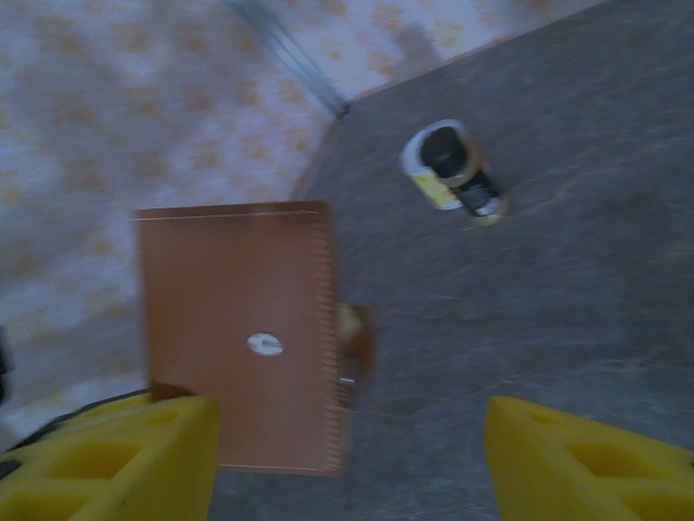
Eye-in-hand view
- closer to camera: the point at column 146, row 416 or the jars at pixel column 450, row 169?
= point at column 146, row 416
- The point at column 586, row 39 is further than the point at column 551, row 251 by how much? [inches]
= 4.5
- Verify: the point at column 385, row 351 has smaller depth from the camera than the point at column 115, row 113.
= yes
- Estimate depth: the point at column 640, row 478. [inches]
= 2.4
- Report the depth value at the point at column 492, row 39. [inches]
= 23.7
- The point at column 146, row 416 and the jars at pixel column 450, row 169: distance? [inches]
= 13.0
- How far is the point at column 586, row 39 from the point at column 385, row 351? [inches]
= 16.2
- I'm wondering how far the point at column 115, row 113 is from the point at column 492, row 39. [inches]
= 22.1
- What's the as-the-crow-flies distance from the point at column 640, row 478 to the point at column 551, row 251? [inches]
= 12.8
